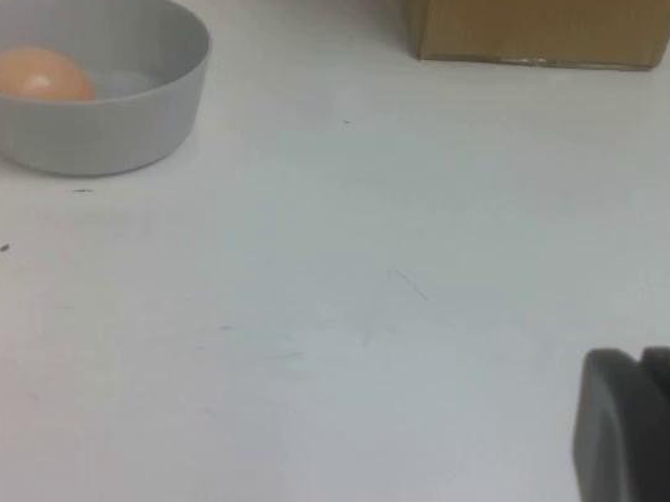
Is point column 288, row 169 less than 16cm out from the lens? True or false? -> False
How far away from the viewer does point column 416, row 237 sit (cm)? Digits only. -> 33.9
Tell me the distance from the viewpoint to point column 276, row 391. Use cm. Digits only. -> 26.9
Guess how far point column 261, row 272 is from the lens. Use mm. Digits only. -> 316
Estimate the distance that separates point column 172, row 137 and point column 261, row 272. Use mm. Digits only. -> 94
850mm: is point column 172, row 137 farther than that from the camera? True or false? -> False
